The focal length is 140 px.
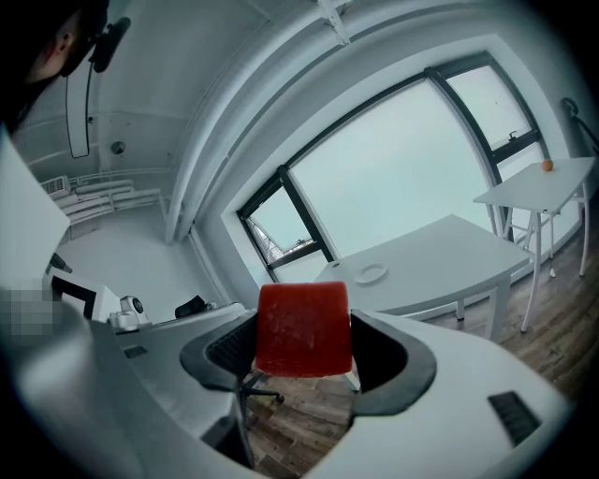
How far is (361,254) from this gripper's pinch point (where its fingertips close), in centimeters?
81.7

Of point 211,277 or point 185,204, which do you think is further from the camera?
point 211,277

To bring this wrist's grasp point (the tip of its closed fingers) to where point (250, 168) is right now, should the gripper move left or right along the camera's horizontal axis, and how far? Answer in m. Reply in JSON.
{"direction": "left", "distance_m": 0.461}

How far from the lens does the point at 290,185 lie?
1298mm

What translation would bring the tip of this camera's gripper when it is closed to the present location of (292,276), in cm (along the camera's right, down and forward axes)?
(-11.6, 41.3, 160.7)

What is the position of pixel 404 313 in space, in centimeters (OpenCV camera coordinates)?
(28.0, 20.6, 31.1)

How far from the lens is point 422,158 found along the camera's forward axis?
786 millimetres

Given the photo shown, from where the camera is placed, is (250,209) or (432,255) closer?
(432,255)

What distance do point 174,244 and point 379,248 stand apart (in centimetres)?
258.0

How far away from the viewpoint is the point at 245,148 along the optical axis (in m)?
1.090

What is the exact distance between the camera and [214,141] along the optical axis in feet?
2.749

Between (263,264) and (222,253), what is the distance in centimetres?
61.0

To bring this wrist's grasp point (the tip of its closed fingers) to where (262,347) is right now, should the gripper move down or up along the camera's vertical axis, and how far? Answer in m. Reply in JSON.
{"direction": "down", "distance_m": 0.024}

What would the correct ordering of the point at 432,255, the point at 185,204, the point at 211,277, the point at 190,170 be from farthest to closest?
the point at 211,277, the point at 185,204, the point at 190,170, the point at 432,255

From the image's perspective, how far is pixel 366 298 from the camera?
434 mm

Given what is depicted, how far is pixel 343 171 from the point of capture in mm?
1111

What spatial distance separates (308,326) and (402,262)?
1.895ft

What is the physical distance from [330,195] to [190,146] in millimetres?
1171

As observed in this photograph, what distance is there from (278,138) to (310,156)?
0.356m

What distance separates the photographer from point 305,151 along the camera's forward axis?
3.807 feet

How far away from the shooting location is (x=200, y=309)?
1.129 meters

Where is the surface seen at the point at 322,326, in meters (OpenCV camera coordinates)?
(0.014, 0.061, 0.088)

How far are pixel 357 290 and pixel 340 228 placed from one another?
2.707 feet

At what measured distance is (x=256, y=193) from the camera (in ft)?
5.069

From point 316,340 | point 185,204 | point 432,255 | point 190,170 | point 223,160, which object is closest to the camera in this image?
point 316,340

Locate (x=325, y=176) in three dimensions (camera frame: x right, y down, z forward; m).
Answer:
(0.203, -0.558, 1.193)

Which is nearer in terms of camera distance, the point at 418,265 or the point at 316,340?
the point at 316,340
